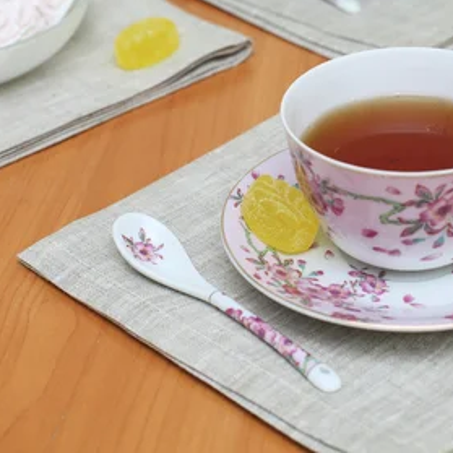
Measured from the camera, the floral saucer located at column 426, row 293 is 698mm away.
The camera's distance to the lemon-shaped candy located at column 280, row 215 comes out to 724mm.
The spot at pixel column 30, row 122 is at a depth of 852mm.
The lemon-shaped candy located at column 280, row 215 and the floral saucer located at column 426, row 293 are 69mm apart.
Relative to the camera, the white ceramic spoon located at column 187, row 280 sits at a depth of 721mm.
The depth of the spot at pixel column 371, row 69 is 748mm.
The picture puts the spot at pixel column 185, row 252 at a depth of 742mm.
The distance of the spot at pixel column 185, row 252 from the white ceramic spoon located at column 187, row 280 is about 24mm.
